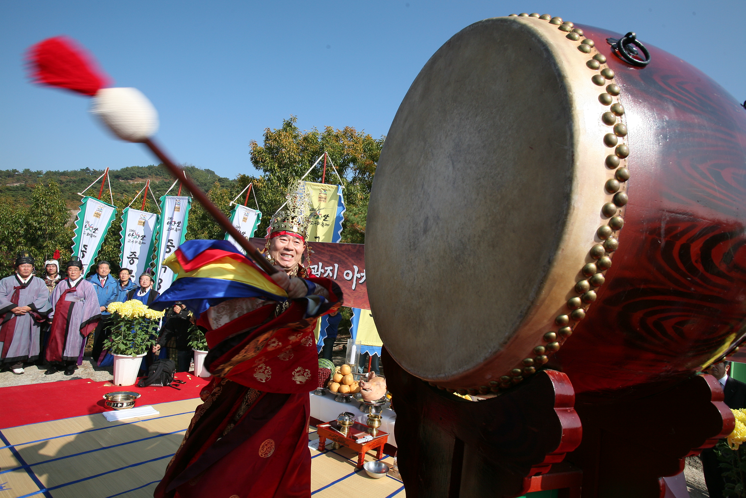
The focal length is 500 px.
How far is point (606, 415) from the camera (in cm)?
204.0
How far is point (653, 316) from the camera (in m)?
1.54
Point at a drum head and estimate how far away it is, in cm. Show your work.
Position in the image: (485, 202)
Edges: (440, 381), (532, 20)
Size in the image = sqrt((532 - 440)^2 + (381 - 20)^2) = 373 px
Real size ≈ 128.1 cm
Depth = focal length * real size / size in the image = 500 * 128.1 / 373 = 171.7 cm
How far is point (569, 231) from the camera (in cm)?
141.9
